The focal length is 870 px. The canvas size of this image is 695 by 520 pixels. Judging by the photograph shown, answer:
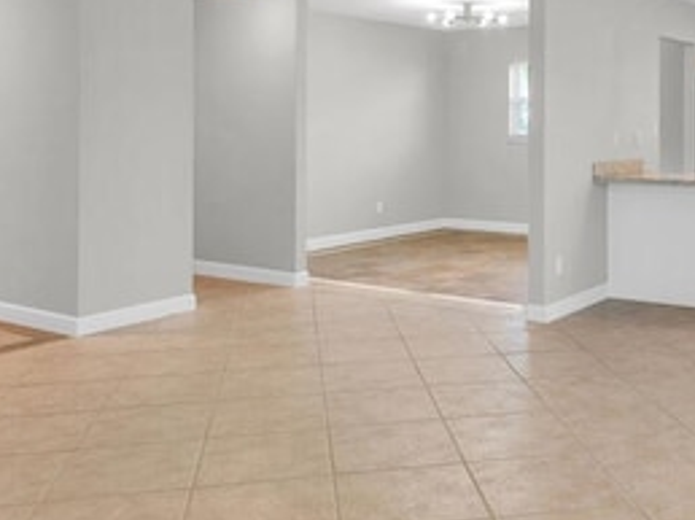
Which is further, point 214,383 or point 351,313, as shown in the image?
point 351,313

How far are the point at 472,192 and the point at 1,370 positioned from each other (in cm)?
669

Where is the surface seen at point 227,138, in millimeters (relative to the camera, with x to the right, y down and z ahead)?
(-1050, -1129, 8200)

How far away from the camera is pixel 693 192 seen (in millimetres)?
6210

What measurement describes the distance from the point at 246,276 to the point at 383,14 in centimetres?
339

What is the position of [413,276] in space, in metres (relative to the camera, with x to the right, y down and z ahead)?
(0.63, 0.13, 8.10)

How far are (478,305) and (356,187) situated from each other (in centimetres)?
376

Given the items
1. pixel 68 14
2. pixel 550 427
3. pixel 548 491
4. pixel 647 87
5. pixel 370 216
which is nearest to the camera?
pixel 548 491

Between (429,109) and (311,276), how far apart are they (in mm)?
3593

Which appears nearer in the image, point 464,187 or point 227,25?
point 227,25

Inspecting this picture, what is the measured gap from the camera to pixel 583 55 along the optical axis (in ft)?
20.1

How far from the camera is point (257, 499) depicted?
355cm

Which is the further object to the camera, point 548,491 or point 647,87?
point 647,87

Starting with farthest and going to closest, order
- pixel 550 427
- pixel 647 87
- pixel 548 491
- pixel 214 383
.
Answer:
pixel 647 87
pixel 214 383
pixel 550 427
pixel 548 491

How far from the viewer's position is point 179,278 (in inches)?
271

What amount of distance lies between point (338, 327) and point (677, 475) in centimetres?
312

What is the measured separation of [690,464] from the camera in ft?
11.6

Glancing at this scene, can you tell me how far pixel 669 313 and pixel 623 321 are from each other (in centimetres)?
45

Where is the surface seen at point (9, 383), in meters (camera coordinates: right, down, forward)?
(-1.76, 0.62, 5.26)

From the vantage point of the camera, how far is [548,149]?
5819mm

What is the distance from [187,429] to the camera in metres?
4.38

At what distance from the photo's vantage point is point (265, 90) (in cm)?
779

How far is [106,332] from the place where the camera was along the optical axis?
6.32 metres
